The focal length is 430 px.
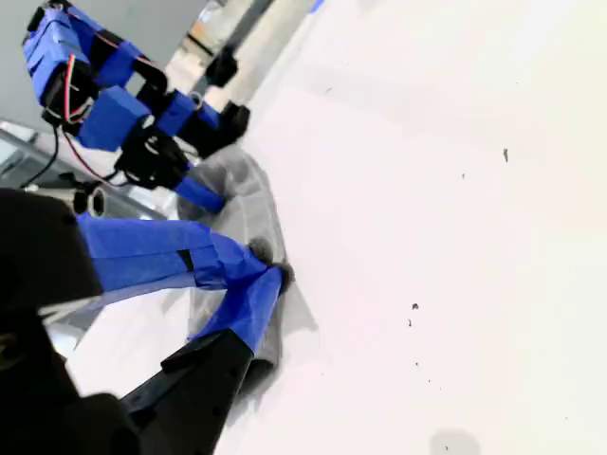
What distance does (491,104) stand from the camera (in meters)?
0.210

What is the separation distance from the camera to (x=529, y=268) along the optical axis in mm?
163

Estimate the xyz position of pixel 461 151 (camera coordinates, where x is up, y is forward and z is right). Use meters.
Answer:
(0.037, 0.212, 0.076)

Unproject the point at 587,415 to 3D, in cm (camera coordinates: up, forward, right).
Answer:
(-5.8, 13.0, 8.5)

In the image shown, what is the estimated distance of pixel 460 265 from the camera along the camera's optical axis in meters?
0.187

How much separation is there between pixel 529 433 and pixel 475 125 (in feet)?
0.454

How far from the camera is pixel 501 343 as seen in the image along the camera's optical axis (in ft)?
0.525

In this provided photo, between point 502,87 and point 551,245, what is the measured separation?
90 mm

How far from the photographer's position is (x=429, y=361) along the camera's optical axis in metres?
0.178

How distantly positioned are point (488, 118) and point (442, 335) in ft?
0.350

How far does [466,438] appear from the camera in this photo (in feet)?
0.508

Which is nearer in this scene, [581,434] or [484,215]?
[581,434]

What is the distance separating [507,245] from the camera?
174mm

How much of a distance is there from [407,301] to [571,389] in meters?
0.075

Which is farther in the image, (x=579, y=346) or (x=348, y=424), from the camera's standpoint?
(x=348, y=424)

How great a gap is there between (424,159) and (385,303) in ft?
0.262

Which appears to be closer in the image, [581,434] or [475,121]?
[581,434]

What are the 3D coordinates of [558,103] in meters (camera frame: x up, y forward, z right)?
(0.052, 0.182, 0.106)

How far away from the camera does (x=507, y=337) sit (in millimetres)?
159

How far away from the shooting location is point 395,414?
0.180 metres

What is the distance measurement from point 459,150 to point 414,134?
0.124 ft
